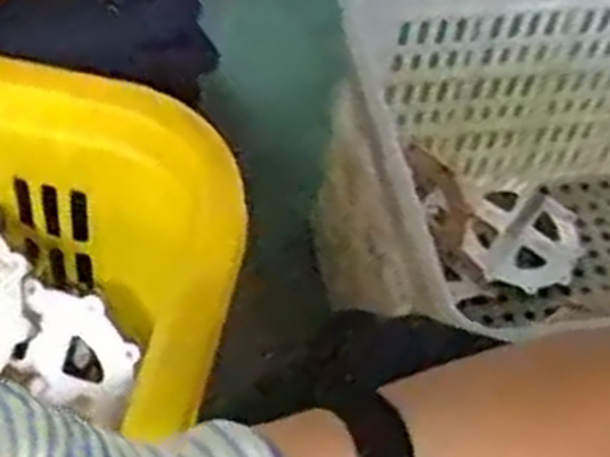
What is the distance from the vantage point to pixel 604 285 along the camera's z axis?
1013mm

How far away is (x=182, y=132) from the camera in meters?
0.607

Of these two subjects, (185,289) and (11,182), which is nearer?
(185,289)

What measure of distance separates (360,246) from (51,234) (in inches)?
10.68

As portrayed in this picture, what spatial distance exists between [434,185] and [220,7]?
348mm

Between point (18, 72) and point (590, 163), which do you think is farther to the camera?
point (590, 163)

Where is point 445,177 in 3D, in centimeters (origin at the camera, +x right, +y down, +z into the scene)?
(12.1, -4.4, 95.0)

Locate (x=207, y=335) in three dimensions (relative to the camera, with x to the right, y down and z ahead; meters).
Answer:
(-0.051, 0.056, 0.563)

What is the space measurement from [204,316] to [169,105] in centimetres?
12.8

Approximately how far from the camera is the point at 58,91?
0.624 meters

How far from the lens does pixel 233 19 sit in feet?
3.804

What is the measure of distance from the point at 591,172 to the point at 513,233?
11.4 centimetres

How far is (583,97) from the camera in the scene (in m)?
0.989

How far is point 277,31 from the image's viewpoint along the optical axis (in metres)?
1.146

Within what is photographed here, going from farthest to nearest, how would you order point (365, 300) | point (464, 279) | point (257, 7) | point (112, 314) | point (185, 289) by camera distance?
1. point (257, 7)
2. point (464, 279)
3. point (365, 300)
4. point (112, 314)
5. point (185, 289)

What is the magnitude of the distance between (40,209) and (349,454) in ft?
1.196

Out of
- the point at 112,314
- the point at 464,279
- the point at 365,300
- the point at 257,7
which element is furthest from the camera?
the point at 257,7

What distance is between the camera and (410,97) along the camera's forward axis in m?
0.935

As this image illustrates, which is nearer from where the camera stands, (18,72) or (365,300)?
(18,72)

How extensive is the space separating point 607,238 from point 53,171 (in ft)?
1.911

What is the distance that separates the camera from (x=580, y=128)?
3.312ft

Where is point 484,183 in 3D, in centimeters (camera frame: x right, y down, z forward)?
(16.9, -4.1, 103.1)

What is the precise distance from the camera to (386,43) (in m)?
0.892
